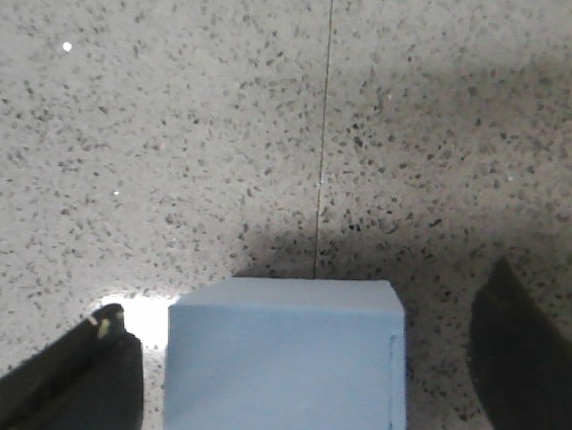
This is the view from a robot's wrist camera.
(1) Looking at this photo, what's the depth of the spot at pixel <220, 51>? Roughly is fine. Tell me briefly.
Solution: The z-distance from the camera to the spot at pixel <220, 51> is 0.19 m.
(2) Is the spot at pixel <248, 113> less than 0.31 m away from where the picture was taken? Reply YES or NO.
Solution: YES
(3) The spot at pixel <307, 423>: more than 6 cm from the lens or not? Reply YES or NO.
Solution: YES
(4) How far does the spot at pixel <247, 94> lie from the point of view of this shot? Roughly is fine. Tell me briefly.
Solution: Seen from the camera, the spot at pixel <247, 94> lies at a depth of 0.19 m.
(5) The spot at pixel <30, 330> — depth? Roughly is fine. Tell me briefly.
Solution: Measured from the camera, the spot at pixel <30, 330> is 0.19 m away.
